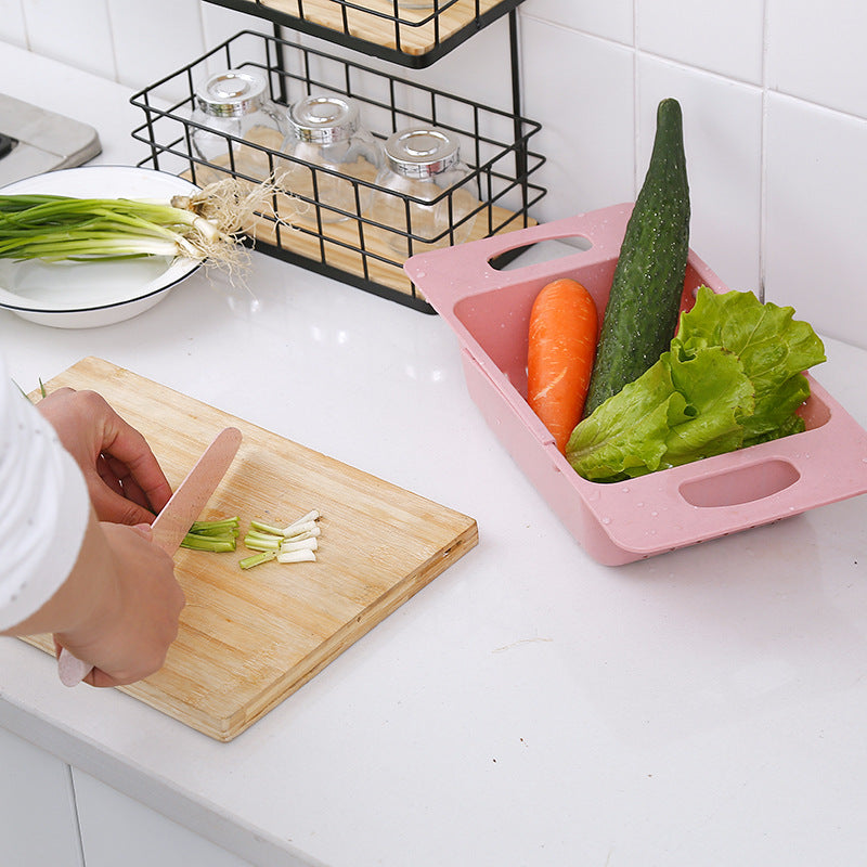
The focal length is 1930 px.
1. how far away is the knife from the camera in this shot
4.4 feet
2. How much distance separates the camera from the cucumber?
4.7 feet
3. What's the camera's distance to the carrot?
4.7 feet
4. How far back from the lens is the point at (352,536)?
4.5 feet
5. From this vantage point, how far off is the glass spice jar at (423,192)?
5.2 feet
